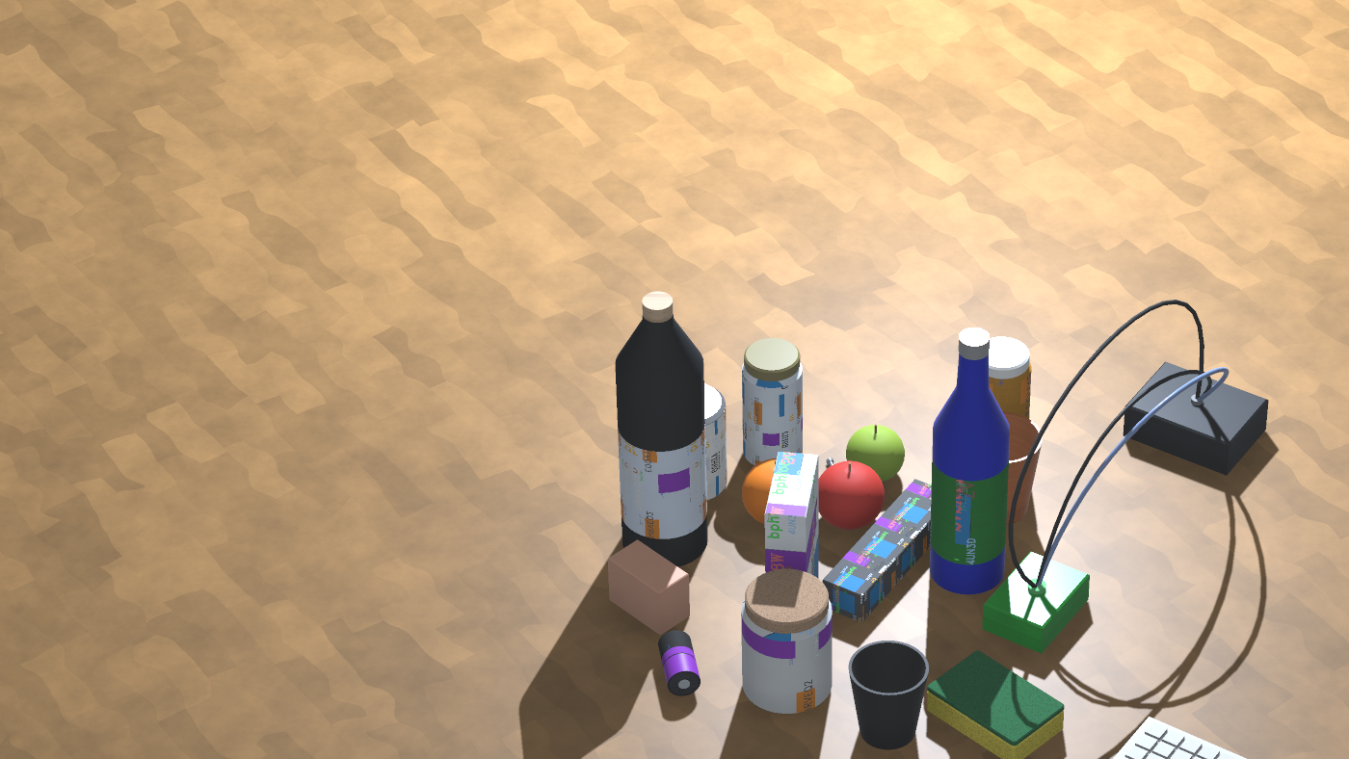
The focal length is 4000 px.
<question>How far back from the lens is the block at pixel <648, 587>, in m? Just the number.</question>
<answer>3.98</answer>
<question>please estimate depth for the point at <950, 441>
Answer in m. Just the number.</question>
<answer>3.93</answer>
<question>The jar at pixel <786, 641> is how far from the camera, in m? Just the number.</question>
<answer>3.84</answer>
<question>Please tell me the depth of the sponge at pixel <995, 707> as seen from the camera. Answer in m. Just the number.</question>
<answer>3.86</answer>
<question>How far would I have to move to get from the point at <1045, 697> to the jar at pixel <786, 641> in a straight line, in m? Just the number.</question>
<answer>0.26</answer>
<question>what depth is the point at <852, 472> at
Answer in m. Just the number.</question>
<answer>4.09</answer>
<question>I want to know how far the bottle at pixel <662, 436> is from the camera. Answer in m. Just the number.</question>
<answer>3.97</answer>
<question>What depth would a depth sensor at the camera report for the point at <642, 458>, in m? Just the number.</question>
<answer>4.00</answer>
